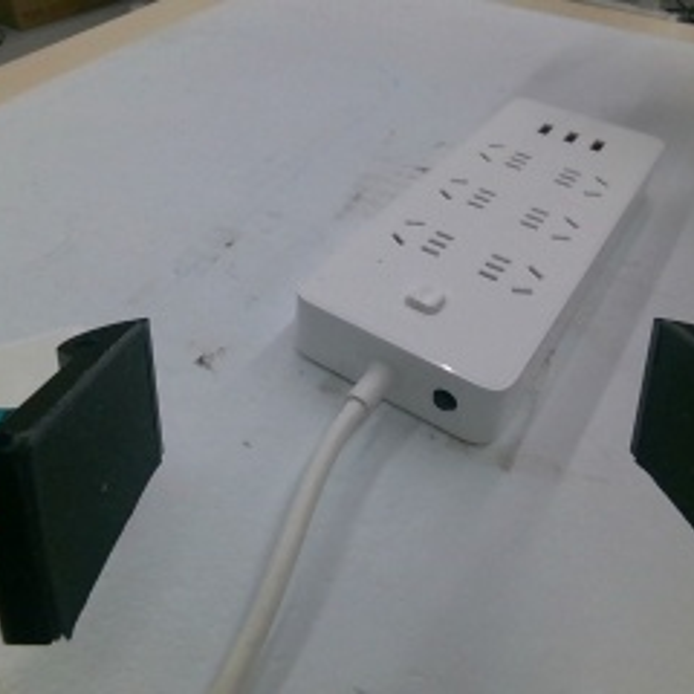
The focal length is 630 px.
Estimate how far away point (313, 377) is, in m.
0.241
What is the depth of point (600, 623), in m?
0.179
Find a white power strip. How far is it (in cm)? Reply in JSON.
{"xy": [440, 296], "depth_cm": 23.0}
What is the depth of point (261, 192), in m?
0.331
